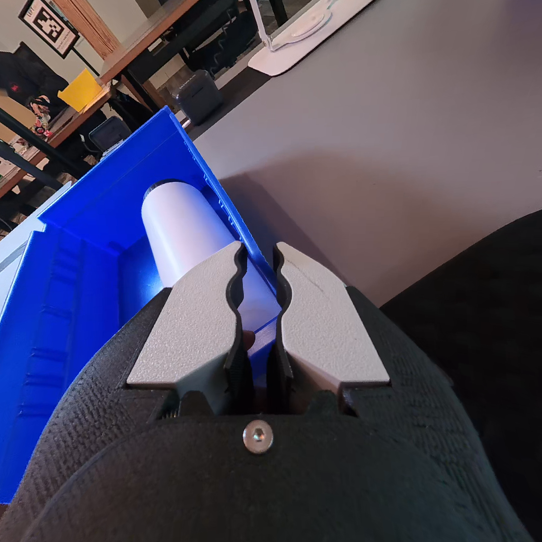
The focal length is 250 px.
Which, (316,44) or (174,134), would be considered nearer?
(174,134)

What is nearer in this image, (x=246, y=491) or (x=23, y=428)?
(x=246, y=491)

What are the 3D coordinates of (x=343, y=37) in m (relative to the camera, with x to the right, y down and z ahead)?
(0.111, -0.364, 0.384)

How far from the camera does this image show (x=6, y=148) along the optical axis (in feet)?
1.84

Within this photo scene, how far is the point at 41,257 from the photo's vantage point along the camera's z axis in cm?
26.1

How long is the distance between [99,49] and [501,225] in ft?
9.17

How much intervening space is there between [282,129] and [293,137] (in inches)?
1.32

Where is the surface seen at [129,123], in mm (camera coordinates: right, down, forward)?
(-981, -1023, 1665)

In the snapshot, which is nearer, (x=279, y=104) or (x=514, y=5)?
(x=514, y=5)

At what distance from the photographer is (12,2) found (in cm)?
364.3

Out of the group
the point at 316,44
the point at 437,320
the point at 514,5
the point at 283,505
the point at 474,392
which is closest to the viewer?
the point at 283,505

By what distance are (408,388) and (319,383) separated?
2.1 centimetres

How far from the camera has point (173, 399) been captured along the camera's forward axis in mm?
61

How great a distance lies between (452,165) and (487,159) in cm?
2.1

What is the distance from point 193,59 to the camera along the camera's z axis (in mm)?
1659

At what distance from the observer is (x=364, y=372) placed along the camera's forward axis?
67 mm

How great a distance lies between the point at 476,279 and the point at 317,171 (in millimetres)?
178

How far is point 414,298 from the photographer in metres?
0.16

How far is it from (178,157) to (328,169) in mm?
191

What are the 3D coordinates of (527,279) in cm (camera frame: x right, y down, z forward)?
(13.1, 0.4, 13.5)

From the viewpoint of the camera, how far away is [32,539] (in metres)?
0.04

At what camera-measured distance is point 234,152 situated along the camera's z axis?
1.199ft

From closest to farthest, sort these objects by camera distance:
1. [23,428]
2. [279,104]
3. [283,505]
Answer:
[283,505] < [23,428] < [279,104]
